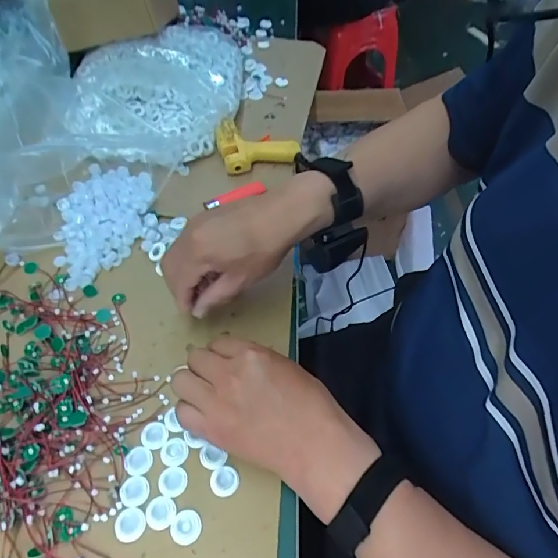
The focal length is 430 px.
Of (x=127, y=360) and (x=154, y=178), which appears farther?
(x=154, y=178)

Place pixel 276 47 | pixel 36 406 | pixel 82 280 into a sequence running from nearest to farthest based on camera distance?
pixel 36 406
pixel 82 280
pixel 276 47

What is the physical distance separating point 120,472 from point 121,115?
18.92 inches

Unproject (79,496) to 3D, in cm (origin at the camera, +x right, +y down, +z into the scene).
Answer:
(-15.9, 17.4, 34.2)

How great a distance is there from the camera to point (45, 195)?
0.56 m

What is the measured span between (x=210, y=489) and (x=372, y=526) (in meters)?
0.13

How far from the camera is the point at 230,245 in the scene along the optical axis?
1.211 feet

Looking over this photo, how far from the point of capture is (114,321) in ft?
1.45

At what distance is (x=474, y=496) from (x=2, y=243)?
50.9cm

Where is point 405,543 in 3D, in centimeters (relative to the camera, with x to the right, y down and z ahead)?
(8.2, 17.3, 27.9)

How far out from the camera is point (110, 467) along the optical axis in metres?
0.36

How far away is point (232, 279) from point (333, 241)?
115 millimetres

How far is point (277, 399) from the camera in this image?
32.9cm

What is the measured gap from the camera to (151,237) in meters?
0.50

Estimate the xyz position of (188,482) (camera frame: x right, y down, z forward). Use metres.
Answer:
(-0.074, 0.167, 0.351)

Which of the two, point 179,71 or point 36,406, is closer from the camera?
point 36,406

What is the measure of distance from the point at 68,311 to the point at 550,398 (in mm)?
427

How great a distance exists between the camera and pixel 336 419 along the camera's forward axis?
1.084 ft

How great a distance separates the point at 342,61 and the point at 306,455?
5.062 feet

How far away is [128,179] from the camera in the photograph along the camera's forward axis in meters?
0.54

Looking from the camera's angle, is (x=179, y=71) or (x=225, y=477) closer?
(x=225, y=477)

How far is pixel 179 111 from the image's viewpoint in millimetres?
634

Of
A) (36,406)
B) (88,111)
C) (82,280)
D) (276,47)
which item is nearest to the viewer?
(36,406)
